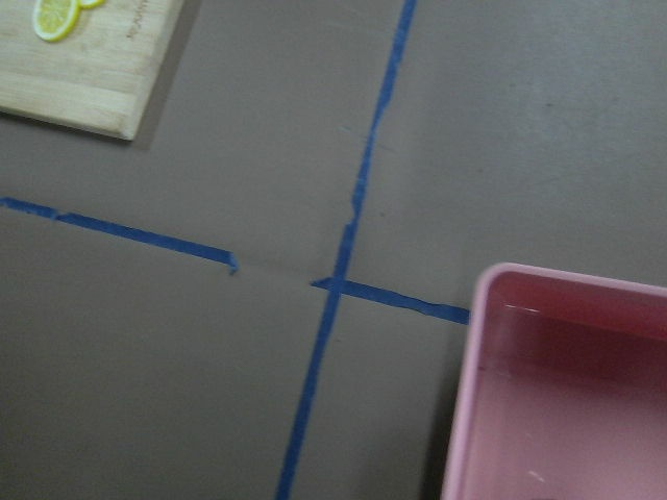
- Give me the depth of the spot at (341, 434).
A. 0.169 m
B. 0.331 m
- B
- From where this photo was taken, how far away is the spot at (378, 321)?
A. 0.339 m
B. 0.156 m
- A
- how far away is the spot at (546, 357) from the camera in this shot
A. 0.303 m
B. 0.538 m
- A
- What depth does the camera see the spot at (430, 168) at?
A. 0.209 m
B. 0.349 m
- B
